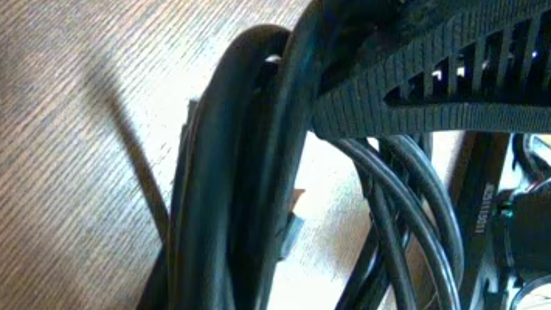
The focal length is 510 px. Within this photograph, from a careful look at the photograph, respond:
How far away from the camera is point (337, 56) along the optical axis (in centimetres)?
10.0

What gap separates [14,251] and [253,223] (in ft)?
0.368

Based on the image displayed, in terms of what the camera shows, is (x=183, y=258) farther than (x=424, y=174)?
No

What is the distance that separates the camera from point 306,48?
0.084 m

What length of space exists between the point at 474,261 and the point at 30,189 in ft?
0.907

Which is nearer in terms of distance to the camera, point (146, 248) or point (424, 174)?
point (424, 174)

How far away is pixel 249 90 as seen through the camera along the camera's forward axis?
8.0cm

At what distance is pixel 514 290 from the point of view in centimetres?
34.8

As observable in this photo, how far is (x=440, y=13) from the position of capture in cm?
9.3

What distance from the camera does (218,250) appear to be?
2.74 inches

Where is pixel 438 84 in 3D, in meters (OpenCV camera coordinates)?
(0.033, -0.014, 0.108)

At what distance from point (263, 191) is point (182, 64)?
0.148 metres

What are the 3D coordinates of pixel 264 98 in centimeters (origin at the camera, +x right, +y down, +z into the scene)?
(-0.2, -0.9, 8.1)

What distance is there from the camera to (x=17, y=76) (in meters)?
0.161

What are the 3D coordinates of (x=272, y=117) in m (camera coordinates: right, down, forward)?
(-0.001, -0.006, 0.079)

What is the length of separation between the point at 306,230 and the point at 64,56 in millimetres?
141

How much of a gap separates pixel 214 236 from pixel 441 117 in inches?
2.44

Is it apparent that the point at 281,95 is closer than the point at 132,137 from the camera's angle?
Yes

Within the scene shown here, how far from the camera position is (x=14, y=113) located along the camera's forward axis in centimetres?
15.9

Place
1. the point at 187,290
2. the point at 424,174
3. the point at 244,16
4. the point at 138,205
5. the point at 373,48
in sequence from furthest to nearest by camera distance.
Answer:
the point at 244,16 > the point at 138,205 > the point at 424,174 > the point at 373,48 > the point at 187,290

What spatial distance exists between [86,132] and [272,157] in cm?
12.0

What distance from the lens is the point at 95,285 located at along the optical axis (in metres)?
0.170

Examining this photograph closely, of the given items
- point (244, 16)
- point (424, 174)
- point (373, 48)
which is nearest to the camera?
point (373, 48)
